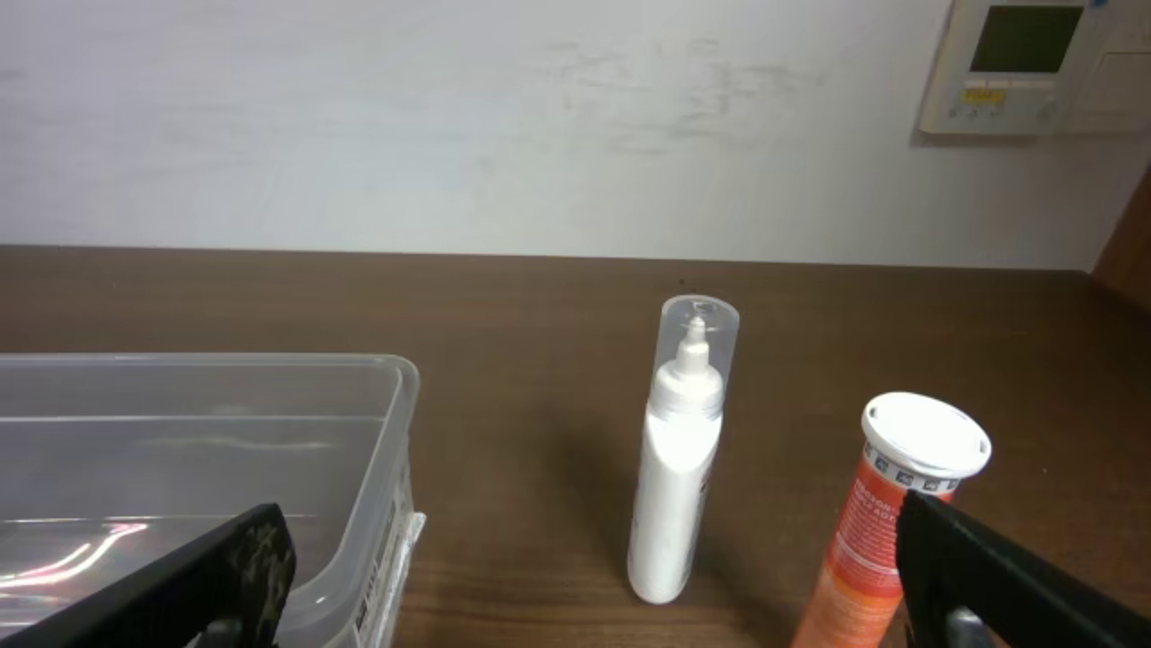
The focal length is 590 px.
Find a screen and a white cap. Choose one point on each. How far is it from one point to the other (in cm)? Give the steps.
Screen: at (1033, 65), depth ≈ 51.7 cm
White cap: at (927, 434), depth ≈ 16.9 cm
Offset in the image plane ≈ 40.5 cm
Depth offset = 51.7 - 16.9 = 34.8 cm
Total distance = √(offset in the image plane² + depth offset²) = √(40.5² + 34.8²) = 53.4 cm
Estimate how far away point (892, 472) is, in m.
0.17
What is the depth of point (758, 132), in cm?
56.1
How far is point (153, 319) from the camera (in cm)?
49.5
